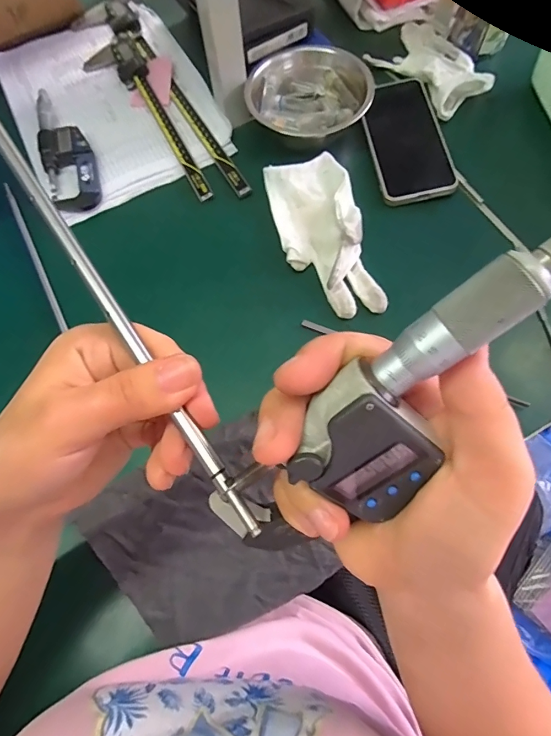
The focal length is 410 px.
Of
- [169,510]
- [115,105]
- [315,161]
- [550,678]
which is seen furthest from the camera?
[550,678]

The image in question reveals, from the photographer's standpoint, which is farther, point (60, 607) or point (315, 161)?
point (315, 161)

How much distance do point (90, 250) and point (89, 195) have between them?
5.7 centimetres

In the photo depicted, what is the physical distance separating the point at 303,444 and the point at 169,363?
0.202 ft

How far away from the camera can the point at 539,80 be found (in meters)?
0.434

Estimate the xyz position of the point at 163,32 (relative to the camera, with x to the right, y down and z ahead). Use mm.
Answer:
(-142, -425, 522)

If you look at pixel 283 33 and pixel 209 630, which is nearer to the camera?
pixel 209 630

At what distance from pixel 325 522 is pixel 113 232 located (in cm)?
41.3

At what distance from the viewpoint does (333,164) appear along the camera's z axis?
421 millimetres

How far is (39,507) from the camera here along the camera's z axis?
0.178 m

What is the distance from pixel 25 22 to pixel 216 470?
2.162ft

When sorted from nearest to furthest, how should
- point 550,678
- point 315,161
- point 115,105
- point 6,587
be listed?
point 6,587
point 315,161
point 115,105
point 550,678

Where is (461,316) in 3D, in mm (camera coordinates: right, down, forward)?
(52, -15, 116)

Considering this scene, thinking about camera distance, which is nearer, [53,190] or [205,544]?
[205,544]

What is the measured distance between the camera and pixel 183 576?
30.6 cm

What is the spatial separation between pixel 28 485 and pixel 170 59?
0.545 m

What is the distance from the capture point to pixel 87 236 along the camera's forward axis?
448mm

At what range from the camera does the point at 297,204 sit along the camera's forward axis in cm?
42.1

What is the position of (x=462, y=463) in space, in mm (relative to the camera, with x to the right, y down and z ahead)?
(62, 32, 136)

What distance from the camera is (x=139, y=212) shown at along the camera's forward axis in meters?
0.448

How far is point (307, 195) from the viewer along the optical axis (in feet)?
1.376

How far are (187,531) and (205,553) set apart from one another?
0.022m

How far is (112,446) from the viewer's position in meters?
0.199
